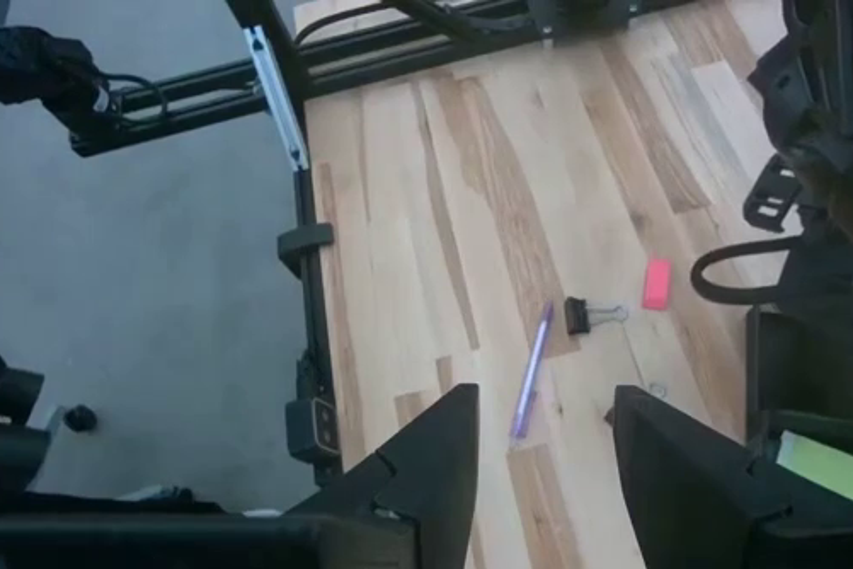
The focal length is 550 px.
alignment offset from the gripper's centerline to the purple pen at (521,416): right by 1.2 cm / down by 20.1 cm
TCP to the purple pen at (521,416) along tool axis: 32.4 cm
